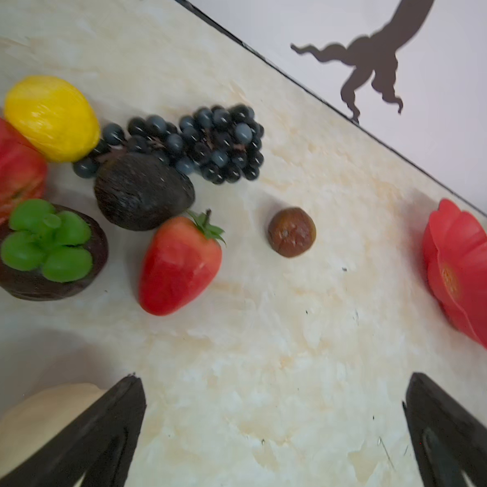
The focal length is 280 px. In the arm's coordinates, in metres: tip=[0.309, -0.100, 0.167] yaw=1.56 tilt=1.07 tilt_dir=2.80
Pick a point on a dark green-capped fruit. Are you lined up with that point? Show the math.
Dark green-capped fruit: at (48, 252)
Going straight down, the gripper lands at: (168, 397)
Gap right in the image ≈ -0.092 m
Gap up in the image ≈ 0.068 m
Image right, in the arm's axes = (cos(yaw), sin(yaw)) = (cos(1.56), sin(1.56)) = (0.011, 1.000)
Image up, in the arm's axes = (-sin(yaw), cos(yaw)) = (-1.000, 0.011)
Move = gap right × image right + gap up × image up = -0.092 × (0.011, 1.000) + 0.068 × (-1.000, 0.011) = (-0.069, -0.091) m
Target = tip + move = (0.309, -0.100) + (-0.069, -0.091) = (0.240, -0.191) m
Distance to move = √((-0.069)² + (-0.091)²) = 0.114 m
Lined up (within 0.02 m)? 0.114 ≥ 0.02, so no
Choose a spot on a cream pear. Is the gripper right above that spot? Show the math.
Cream pear: at (35, 426)
Going straight down, the gripper lands at: (168, 397)
Gap right in the image ≈ -0.072 m
Gap up in the image ≈ -0.012 m
Image right, in the arm's axes = (cos(yaw), sin(yaw)) = (cos(1.56), sin(1.56)) = (0.011, 1.000)
Image up, in the arm's axes = (-sin(yaw), cos(yaw)) = (-1.000, 0.011)
Move = gap right × image right + gap up × image up = -0.072 × (0.011, 1.000) + (-0.012) × (-1.000, 0.011) = (0.011, -0.072) m
Target = tip + move = (0.309, -0.100) + (0.011, -0.072) = (0.320, -0.172) m
Distance to move = √(0.011² + (-0.072)²) = 0.073 m
Lined up (within 0.02 m)? 0.073 ≥ 0.02, so no
